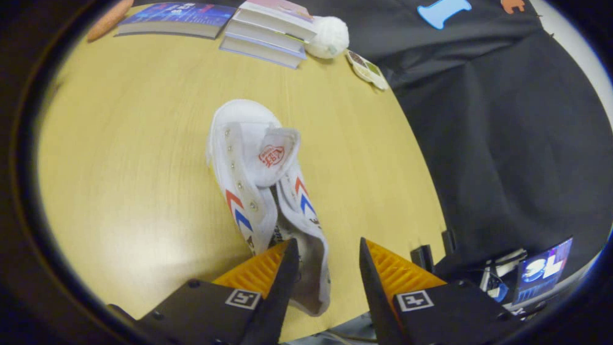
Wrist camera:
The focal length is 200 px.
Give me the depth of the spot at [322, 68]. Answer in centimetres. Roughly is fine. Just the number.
43
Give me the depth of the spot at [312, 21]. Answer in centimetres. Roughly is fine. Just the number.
32
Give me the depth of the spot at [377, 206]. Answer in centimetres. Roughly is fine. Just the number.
30
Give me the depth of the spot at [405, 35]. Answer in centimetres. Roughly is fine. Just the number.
57
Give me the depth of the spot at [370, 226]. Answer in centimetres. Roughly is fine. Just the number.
28
